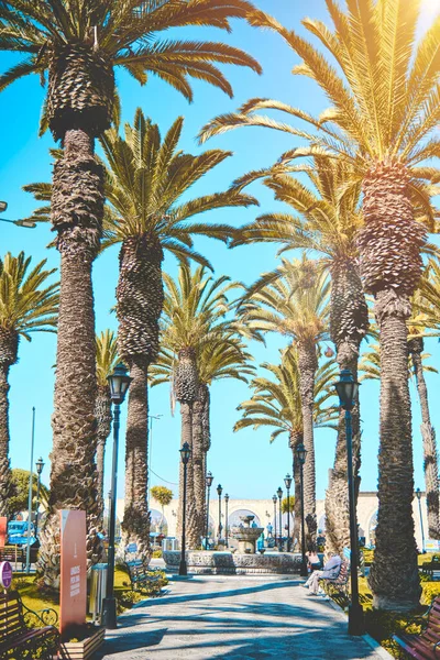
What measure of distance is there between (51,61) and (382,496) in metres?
11.1

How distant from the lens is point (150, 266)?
19.9 m

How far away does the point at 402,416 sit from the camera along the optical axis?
13195mm

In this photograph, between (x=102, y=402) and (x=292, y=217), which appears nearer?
(x=292, y=217)

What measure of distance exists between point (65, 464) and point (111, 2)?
30.9 ft

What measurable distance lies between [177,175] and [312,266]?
227 inches

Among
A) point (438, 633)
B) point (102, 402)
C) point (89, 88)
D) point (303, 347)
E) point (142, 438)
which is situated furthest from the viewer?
point (102, 402)

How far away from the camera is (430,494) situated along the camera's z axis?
1270 inches

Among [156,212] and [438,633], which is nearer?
[438,633]

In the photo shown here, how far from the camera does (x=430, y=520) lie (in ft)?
104

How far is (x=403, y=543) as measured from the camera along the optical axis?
1252 cm

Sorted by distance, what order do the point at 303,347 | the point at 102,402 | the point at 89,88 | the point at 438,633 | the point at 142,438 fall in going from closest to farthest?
1. the point at 438,633
2. the point at 89,88
3. the point at 142,438
4. the point at 303,347
5. the point at 102,402

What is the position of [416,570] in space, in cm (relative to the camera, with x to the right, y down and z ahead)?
(362, 443, 1247)

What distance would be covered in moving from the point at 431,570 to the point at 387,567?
6698 mm

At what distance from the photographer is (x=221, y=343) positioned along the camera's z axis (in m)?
33.2

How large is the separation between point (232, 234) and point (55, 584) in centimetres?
1298

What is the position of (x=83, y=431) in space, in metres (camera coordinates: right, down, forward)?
(-2.45, 1.82, 12.12)

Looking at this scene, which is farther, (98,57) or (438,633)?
(98,57)

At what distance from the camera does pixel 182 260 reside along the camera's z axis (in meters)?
23.3

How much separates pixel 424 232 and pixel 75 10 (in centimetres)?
858

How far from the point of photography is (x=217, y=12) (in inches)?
583

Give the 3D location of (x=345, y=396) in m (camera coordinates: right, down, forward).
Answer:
(2.27, 1.20, 12.19)

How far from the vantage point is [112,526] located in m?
11.9
